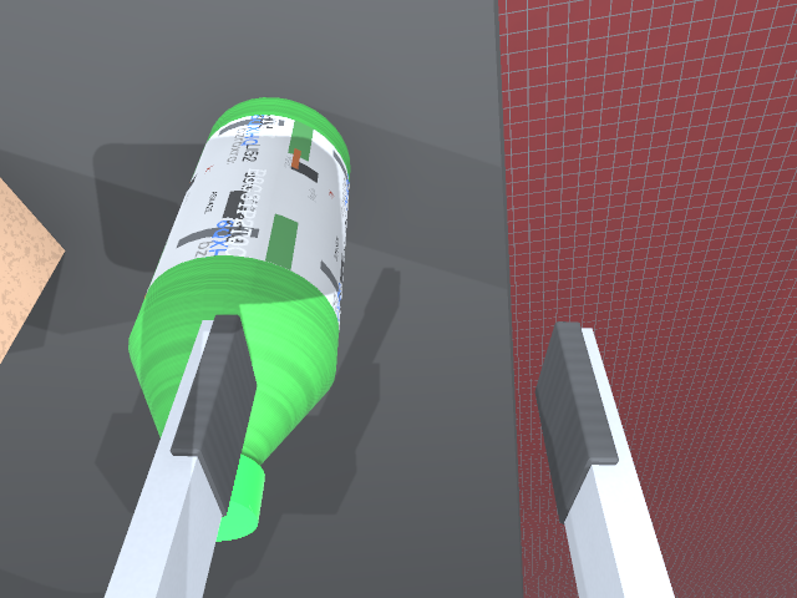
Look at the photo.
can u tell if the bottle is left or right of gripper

Left

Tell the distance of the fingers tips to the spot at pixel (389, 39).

Roughly 15.3 cm

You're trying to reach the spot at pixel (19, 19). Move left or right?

Left

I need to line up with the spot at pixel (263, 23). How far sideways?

5.4 cm to the left

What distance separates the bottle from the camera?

Roughly 17.6 cm

